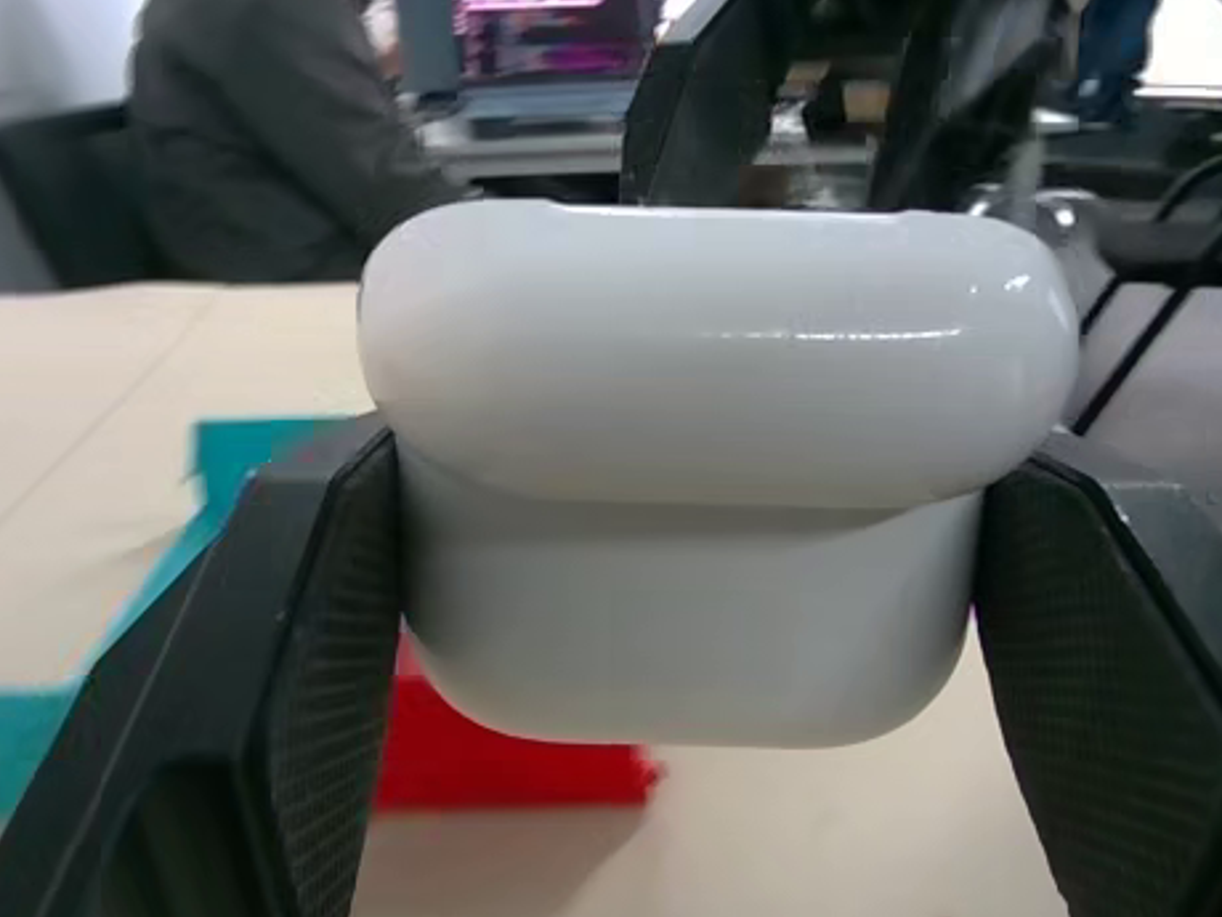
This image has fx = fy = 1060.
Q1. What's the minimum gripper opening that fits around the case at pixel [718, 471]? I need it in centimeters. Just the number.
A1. 4.7

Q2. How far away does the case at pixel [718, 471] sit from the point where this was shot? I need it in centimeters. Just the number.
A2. 7.8

